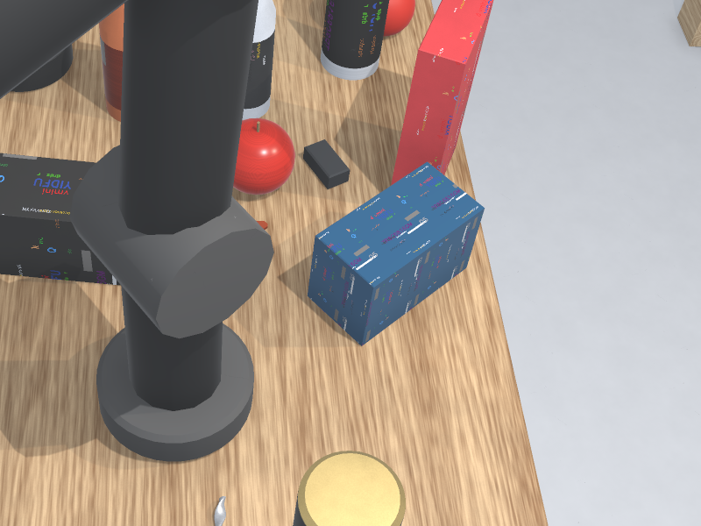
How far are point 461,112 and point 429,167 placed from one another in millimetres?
82

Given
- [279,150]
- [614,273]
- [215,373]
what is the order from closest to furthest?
[215,373] < [279,150] < [614,273]

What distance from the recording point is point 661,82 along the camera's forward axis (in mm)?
2538

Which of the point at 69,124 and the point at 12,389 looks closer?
the point at 12,389

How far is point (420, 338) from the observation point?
90.1cm

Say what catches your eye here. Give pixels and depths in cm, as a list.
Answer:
- block (326,164): 98.5 cm

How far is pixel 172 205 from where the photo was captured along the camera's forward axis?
62.8cm

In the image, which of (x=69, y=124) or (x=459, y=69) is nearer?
(x=459, y=69)

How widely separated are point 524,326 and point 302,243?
118.5 cm

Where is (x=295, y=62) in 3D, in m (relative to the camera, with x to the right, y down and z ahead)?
(-0.053, -0.195, 1.089)

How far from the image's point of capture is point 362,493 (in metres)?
0.676

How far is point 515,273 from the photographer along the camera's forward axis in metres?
2.146

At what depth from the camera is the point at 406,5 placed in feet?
3.574

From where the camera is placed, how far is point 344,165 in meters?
0.987

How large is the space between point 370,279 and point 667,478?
48.96 inches

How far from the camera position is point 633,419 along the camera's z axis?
196.8 centimetres

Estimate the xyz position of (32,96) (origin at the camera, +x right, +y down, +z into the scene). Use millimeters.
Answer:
(-291, -152, 1022)

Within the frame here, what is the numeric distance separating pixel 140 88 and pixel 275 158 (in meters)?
0.364
